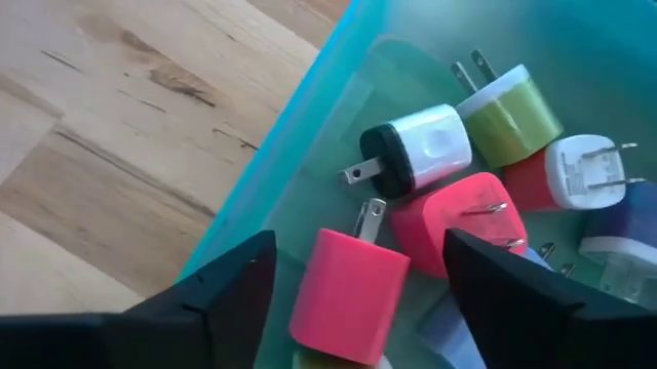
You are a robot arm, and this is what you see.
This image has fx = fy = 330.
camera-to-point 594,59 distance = 186 mm
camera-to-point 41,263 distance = 131 mm
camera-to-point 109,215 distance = 138 mm
